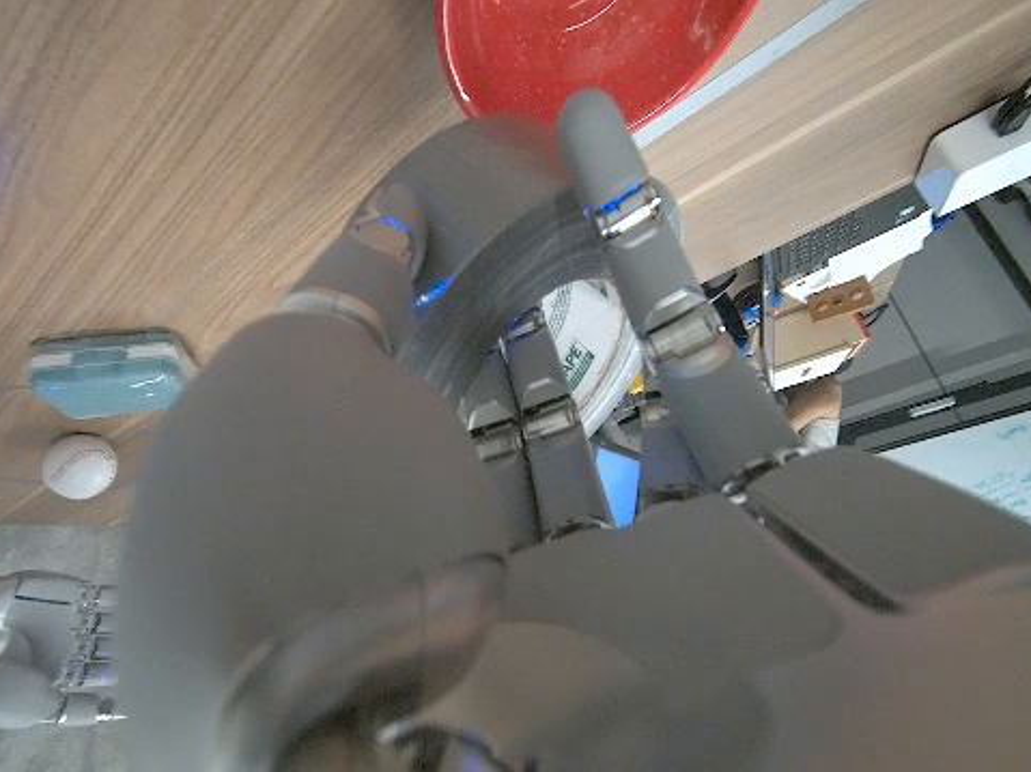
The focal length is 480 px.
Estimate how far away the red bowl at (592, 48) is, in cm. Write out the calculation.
Real size ≈ 14.3 cm
Edge pixels: (444, 64), (715, 64)
Size in the image = 715 - 444 = 271 px
Distance = focal length · real size / size in the image = 480 · 14.3 / 271 = 25.3 cm
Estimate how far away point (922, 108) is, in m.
0.403
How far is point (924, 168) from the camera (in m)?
0.466
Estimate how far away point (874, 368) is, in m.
1.686
